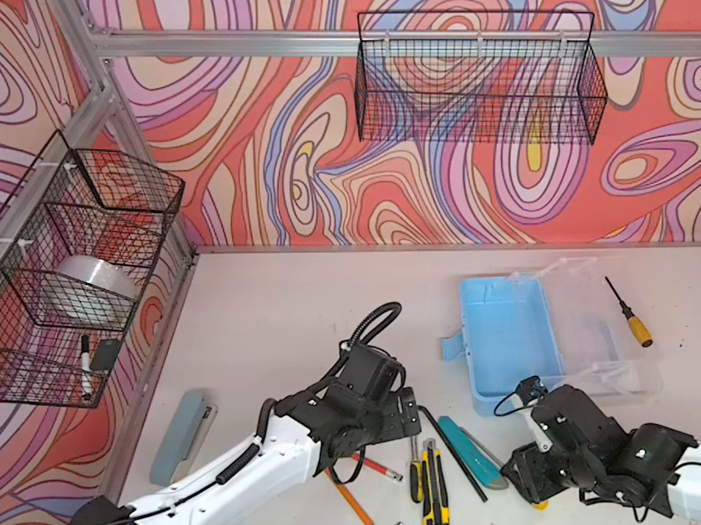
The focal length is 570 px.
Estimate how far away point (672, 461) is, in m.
0.56
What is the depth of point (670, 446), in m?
0.58
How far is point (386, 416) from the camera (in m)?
0.78
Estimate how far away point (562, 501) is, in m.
0.89
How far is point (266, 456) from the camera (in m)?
0.54
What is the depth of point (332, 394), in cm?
66.4
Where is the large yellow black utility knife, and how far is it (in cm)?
(436, 518), 85.5 cm
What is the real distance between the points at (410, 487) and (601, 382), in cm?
35.0
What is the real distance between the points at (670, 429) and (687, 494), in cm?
7.5
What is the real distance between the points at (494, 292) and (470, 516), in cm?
42.6
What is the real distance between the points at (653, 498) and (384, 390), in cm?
31.5
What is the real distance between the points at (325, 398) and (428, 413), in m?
0.34
